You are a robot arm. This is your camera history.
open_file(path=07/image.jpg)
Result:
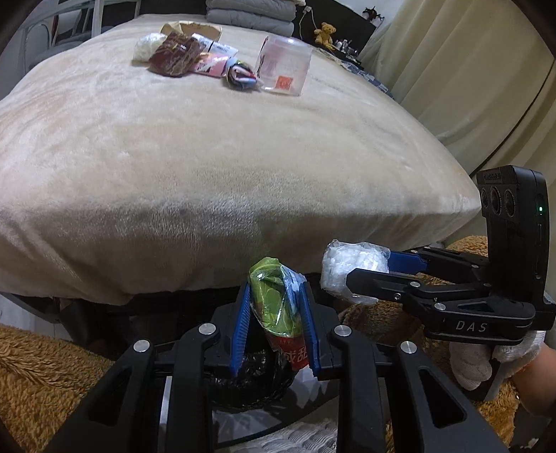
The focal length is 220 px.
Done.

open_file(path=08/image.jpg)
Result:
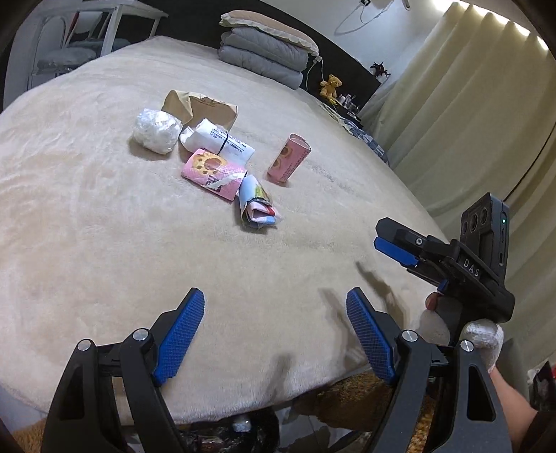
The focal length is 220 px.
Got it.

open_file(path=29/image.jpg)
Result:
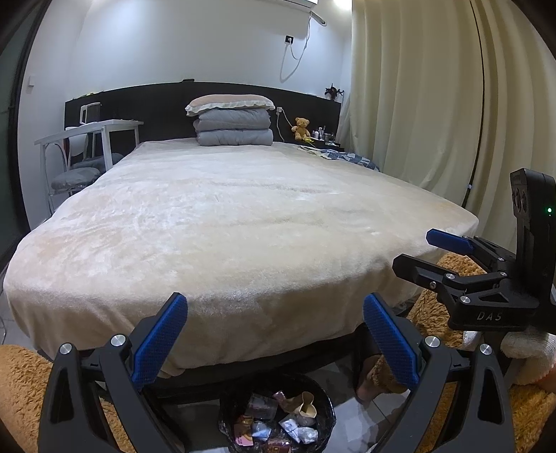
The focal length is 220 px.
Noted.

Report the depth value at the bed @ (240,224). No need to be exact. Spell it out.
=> thirty-seven centimetres
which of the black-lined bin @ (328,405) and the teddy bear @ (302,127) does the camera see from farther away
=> the teddy bear
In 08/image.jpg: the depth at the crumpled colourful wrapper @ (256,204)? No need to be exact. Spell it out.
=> nineteen centimetres
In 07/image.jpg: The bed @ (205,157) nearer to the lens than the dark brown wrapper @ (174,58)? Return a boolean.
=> true
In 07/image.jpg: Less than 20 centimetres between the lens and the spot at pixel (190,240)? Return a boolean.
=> true
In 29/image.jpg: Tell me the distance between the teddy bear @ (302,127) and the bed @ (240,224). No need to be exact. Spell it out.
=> two hundred twelve centimetres
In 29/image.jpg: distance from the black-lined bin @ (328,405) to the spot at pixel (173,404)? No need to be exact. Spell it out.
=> forty centimetres
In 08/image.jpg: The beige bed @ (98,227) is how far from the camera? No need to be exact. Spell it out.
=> twelve centimetres
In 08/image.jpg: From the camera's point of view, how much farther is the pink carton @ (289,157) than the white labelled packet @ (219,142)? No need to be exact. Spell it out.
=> five centimetres
